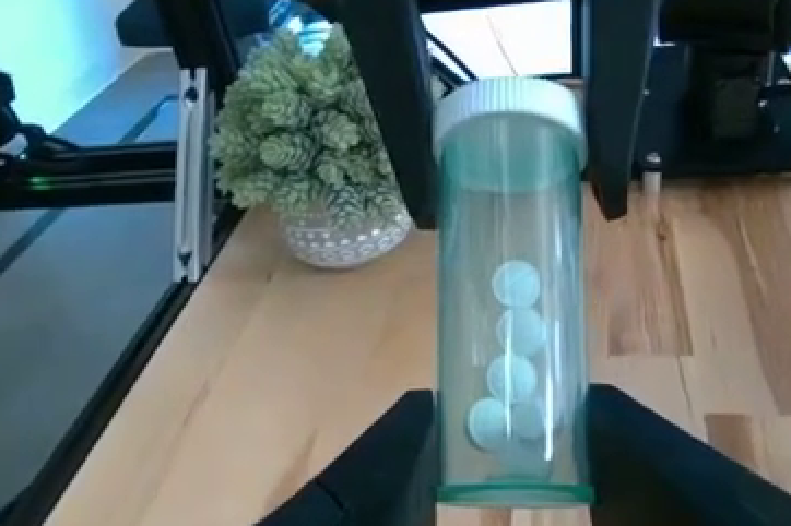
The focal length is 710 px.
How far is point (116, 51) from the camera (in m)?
3.25
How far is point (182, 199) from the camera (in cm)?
49.7
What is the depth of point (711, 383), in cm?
35.3
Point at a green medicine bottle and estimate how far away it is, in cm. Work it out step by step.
Location: (510, 138)
Opposite edges: (507, 79), (515, 504)
Apparent span = √((515 − 507)² + (504 − 79)²) = 425 px
True span ≈ 6.6 cm
Distance from the camera = focal length × true span / apparent span = 710 × 6.6 / 425 = 11.0 cm
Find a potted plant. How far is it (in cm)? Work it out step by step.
Location: (296, 142)
Opposite edges: (261, 47), (336, 266)
Apparent span = √((336 − 261)² + (266 − 47)²) = 231 px
True span ≈ 13.8 cm
Distance from the camera = focal length × true span / apparent span = 710 × 13.8 / 231 = 42.4 cm
